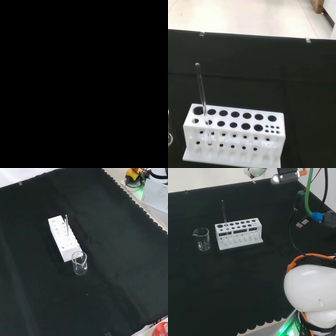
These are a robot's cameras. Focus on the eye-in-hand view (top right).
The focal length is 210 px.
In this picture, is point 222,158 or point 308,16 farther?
point 308,16

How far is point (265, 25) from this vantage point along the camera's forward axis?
268.9cm

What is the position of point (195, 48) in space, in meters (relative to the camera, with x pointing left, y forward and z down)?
(0.239, 0.898, -0.152)

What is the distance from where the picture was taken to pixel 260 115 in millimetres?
525

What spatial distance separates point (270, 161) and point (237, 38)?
63.9 cm

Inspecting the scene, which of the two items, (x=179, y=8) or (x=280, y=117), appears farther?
(x=179, y=8)

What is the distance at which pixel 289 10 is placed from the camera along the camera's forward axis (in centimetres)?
312.1

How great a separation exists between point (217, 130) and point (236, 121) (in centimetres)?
4.7

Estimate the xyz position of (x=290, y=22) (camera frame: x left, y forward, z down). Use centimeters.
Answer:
(-49.3, 280.0, -79.1)

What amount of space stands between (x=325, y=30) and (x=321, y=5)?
73.1cm

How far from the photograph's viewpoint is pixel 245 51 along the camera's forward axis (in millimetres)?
912

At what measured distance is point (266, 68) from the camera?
2.704ft

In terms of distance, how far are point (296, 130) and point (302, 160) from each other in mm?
93

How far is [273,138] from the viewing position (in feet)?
1.568

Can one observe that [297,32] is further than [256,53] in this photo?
Yes

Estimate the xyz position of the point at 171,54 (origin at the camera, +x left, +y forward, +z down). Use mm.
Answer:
(321, 845, -118)

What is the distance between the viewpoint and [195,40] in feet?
3.117

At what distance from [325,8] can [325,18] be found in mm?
229

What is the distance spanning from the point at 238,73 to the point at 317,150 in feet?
1.233

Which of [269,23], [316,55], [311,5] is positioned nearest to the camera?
[316,55]

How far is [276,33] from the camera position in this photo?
100.20 inches

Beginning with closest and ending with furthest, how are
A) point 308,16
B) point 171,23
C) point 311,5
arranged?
point 171,23 → point 308,16 → point 311,5

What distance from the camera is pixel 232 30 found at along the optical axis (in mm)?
2490
